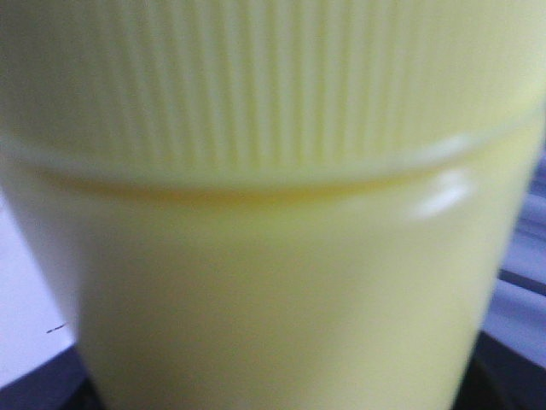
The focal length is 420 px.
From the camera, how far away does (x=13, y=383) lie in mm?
52

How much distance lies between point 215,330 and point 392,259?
0.021 meters

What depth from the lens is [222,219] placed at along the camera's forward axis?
44mm

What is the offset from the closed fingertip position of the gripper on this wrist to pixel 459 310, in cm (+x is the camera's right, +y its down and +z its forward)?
(2.1, -1.7, -6.3)

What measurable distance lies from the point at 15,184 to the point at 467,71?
58 mm

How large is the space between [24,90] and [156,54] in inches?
0.60

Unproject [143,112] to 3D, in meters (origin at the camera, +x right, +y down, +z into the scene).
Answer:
(-0.013, -0.008, 0.042)

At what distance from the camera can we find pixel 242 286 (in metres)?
0.043

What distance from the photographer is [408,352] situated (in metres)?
0.047

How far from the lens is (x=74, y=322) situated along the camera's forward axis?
0.157 feet

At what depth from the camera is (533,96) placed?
6.2 centimetres

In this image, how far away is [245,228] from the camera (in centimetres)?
4.4

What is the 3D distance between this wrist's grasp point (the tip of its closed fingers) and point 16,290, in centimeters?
21.7

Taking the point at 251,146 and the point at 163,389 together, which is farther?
the point at 163,389

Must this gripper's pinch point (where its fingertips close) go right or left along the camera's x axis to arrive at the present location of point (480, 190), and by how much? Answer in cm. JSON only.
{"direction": "right", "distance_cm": 2.6}

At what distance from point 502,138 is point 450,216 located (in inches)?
0.69

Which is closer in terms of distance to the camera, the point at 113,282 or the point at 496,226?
the point at 113,282

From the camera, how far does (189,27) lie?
0.038 meters

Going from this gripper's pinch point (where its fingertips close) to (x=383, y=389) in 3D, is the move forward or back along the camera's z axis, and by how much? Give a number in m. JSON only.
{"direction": "back", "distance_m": 0.054}

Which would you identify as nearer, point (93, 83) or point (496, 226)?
point (93, 83)

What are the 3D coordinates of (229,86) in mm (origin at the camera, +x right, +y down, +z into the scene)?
(-4, -10, 41)

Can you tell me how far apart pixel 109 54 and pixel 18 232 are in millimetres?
247

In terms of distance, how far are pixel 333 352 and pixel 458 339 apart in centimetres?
1.7

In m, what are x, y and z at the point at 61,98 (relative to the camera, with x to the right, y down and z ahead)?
(-0.021, -0.010, 0.043)

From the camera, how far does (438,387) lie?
6.8cm
